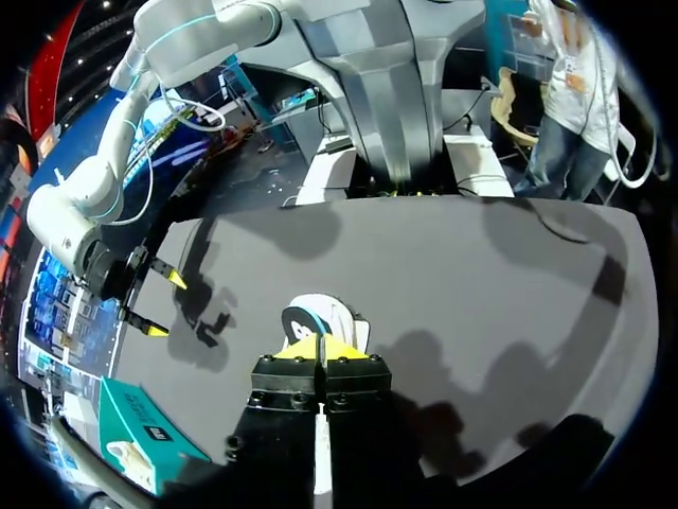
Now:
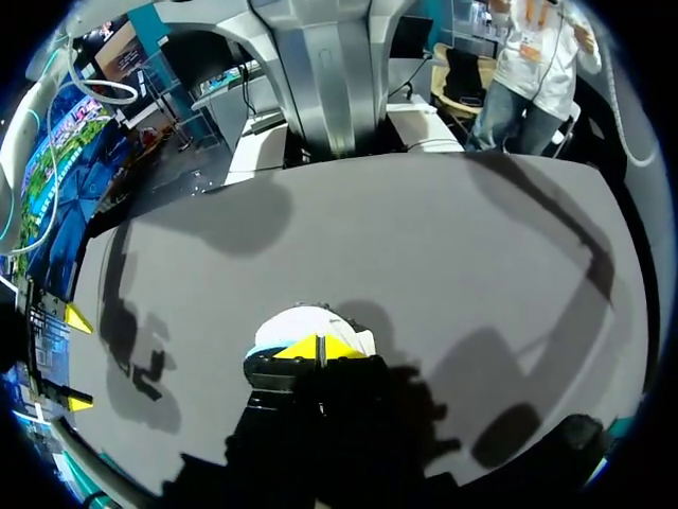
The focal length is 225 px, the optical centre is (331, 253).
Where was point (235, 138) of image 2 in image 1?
[311, 153]
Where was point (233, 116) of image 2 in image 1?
[310, 133]
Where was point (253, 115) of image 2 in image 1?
[328, 134]
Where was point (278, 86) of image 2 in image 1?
[345, 118]
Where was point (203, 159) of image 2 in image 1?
[283, 161]
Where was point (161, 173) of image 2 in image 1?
[240, 170]
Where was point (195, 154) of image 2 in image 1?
[275, 157]
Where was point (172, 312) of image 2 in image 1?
[242, 289]
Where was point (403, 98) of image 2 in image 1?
[463, 129]
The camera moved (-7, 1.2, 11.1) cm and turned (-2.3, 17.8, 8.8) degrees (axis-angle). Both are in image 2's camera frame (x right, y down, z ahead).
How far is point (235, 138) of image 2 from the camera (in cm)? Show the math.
Match in image 1: (311, 153)
Lens distortion: too large to triangulate
Depth ≈ 95.8 cm
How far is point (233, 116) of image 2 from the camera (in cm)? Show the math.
Match in image 1: (310, 133)
Lens distortion: too large to triangulate
Depth ≈ 84.3 cm
